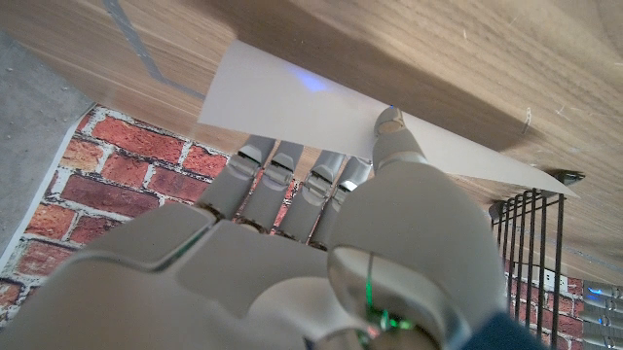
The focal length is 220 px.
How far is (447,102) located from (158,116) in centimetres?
50.2

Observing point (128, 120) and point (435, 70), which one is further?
point (128, 120)

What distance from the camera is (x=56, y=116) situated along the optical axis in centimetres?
42.2

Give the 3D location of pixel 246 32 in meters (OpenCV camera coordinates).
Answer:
(-0.058, -0.117, 0.184)

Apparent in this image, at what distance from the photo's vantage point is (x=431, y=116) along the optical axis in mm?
212

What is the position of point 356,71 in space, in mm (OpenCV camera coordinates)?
(36, -89, 189)

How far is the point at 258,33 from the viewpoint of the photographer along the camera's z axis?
0.182 meters

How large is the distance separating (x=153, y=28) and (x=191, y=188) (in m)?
0.377

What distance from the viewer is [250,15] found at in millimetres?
168

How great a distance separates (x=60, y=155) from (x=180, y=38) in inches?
18.45

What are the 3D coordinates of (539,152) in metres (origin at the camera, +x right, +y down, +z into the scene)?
(0.223, -0.028, 0.216)

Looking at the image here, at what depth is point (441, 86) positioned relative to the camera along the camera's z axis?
0.177 m

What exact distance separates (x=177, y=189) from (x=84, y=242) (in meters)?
0.193

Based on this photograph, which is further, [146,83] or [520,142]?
[146,83]

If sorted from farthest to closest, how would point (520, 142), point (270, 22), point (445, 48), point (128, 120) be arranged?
point (128, 120) → point (520, 142) → point (270, 22) → point (445, 48)

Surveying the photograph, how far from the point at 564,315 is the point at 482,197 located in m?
0.853

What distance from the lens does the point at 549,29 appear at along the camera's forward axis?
0.404 ft

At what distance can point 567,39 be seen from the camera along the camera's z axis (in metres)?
0.125

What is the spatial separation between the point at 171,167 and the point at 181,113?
0.614ft

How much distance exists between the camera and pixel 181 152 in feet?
1.737

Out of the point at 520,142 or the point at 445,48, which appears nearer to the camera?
the point at 445,48

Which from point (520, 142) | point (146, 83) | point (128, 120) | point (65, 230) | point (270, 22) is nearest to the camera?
point (270, 22)

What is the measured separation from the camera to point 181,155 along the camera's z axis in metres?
0.528
